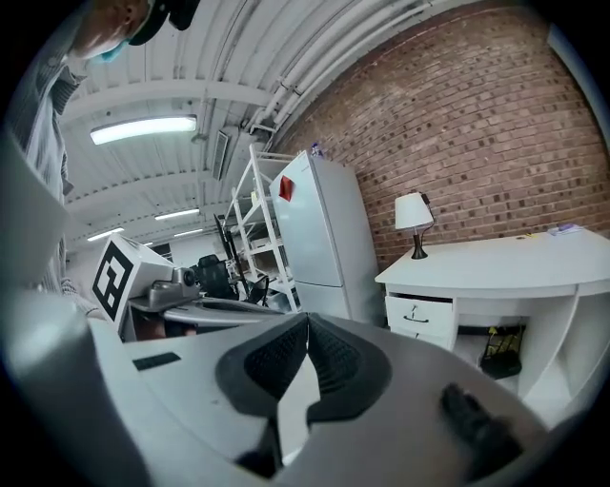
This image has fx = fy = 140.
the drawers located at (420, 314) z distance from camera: 0.50m
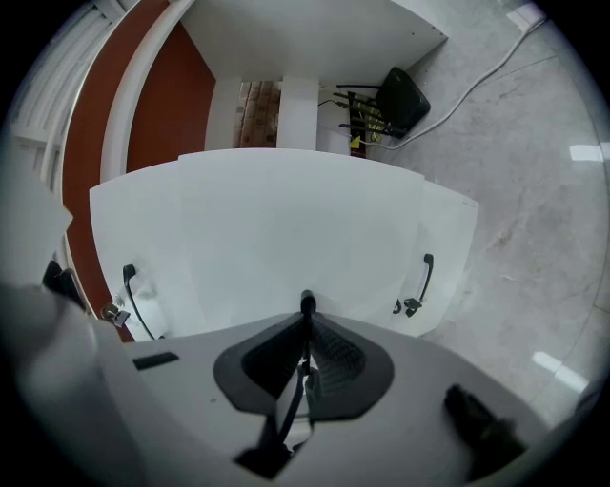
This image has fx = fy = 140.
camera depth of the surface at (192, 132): 0.35m
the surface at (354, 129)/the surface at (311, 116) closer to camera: the surface at (311, 116)
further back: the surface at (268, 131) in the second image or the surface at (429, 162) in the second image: the surface at (268, 131) in the second image
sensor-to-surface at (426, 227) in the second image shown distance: 0.18m
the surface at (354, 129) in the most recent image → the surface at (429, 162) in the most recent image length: 0.47m
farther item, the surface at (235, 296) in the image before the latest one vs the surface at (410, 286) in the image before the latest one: the surface at (235, 296) in the image before the latest one
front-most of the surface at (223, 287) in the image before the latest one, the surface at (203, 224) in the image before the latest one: the surface at (223, 287) in the image before the latest one
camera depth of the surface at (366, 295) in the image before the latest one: 1.03m
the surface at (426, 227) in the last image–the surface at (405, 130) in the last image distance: 0.40m
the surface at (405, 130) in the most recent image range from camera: 0.34m
